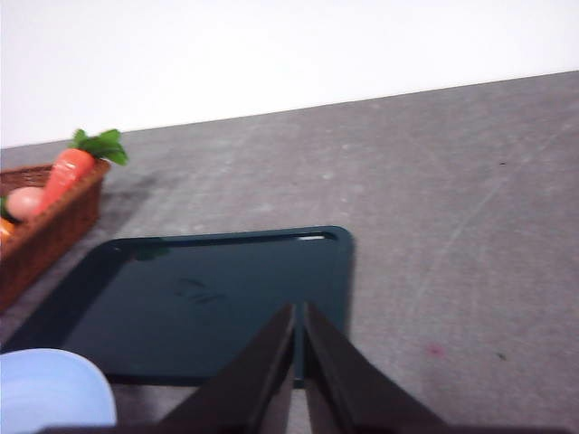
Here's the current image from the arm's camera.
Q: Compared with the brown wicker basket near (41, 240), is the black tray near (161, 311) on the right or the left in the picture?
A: right
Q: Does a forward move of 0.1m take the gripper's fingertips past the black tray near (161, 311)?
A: no
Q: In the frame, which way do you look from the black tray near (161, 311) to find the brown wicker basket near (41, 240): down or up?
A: up
